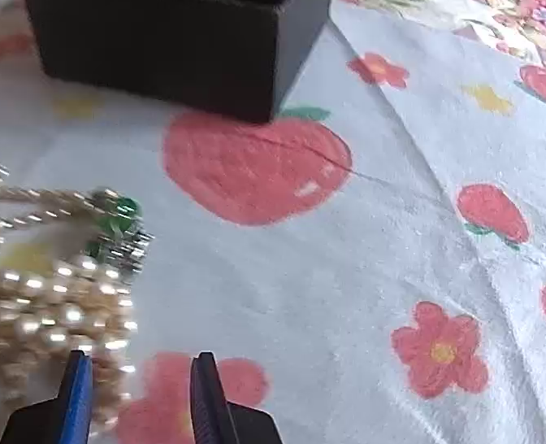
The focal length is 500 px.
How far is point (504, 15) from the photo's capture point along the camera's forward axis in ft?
3.502

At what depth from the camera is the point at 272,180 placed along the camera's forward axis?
0.198 metres

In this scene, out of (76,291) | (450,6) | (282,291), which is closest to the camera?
(76,291)

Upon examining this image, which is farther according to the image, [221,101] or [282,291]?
[221,101]

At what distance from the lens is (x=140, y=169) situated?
0.640 ft

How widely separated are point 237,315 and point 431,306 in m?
0.067

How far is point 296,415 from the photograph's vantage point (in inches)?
5.34

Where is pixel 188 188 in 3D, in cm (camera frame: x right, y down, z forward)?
(-3.3, -1.3, 19.1)

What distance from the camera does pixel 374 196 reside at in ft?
0.652

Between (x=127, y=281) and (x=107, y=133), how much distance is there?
81 mm

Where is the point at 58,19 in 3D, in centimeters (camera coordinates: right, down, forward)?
(-9.6, -9.8, 20.8)

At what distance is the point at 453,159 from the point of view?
221 mm

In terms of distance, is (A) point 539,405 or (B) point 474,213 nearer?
(A) point 539,405

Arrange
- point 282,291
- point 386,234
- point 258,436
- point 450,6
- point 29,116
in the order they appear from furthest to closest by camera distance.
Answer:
point 450,6 > point 29,116 > point 386,234 > point 282,291 > point 258,436

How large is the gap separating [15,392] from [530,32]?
125.1 centimetres

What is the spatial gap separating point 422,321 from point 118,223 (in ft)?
0.359

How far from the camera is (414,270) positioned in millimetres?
176

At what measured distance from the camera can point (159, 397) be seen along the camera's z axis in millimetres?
134

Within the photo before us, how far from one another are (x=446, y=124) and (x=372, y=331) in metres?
0.128

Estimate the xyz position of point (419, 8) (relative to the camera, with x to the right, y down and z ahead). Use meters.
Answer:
(0.346, -0.460, 1.006)

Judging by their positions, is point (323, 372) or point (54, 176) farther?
point (54, 176)

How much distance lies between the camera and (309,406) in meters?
0.138

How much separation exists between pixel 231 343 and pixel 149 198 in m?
0.067
